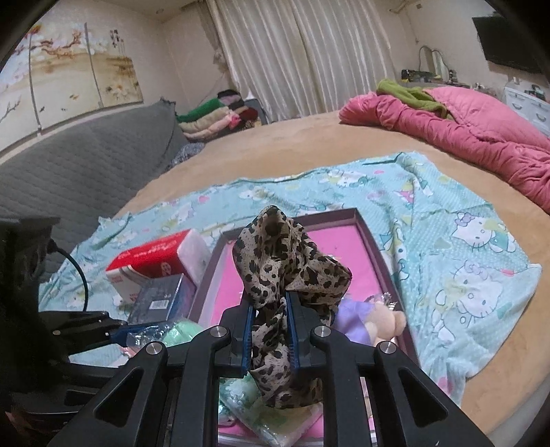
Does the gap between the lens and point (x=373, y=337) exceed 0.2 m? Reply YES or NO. NO.
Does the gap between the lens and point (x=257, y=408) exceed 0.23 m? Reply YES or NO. NO.
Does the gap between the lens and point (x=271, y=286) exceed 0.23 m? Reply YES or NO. NO.
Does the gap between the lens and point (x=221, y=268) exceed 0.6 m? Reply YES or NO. NO.
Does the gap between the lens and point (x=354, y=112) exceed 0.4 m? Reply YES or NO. YES.
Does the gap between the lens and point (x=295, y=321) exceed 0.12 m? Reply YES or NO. NO.
